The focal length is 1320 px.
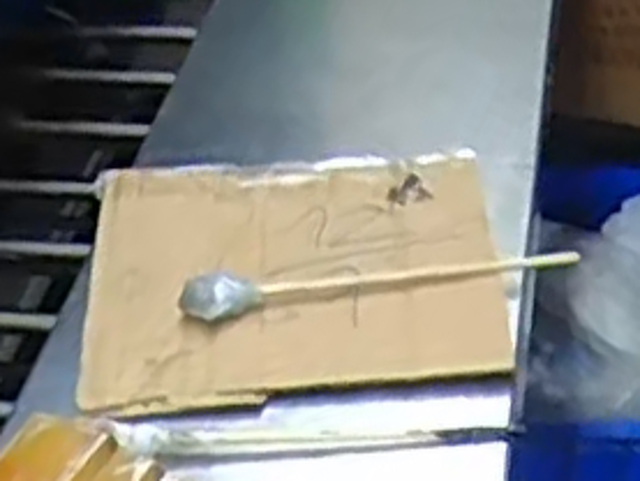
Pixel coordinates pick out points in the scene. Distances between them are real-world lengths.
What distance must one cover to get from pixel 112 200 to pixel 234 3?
0.280m

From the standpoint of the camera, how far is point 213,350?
0.643 meters

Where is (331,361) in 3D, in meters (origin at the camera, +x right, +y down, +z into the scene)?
(0.006, 0.058, 0.633)

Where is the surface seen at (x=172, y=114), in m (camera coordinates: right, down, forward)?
(-0.093, -0.079, 0.835)

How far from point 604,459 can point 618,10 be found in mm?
456

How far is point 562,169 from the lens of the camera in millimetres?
1531

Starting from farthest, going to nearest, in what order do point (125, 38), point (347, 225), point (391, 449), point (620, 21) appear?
point (620, 21)
point (125, 38)
point (347, 225)
point (391, 449)

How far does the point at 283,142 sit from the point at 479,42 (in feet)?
0.465

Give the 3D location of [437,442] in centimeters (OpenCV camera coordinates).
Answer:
(5.3, 9.1, 58.6)

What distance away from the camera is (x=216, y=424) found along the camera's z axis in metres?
0.609

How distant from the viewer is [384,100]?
2.756ft

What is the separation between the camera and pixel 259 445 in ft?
1.941

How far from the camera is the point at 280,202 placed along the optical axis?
0.730 m

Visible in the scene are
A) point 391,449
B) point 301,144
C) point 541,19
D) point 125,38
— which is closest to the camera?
point 391,449

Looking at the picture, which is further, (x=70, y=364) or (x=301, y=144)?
(x=301, y=144)

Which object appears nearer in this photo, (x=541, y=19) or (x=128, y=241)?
(x=128, y=241)

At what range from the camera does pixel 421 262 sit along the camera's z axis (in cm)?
68.4

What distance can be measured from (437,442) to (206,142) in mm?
284

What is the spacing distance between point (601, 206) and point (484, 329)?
0.973 m

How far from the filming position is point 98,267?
69.5 cm

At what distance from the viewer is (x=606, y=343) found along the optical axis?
129.1 centimetres

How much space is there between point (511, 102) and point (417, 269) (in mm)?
171

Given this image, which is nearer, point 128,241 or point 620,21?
point 128,241
